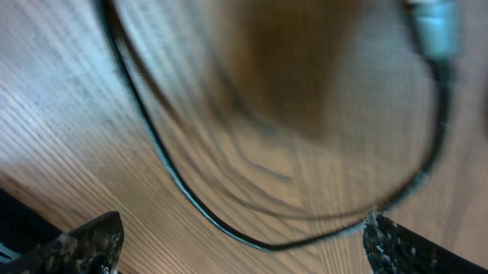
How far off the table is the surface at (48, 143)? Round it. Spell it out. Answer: zero centimetres
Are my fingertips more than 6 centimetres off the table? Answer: no
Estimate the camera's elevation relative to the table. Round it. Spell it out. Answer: ten centimetres
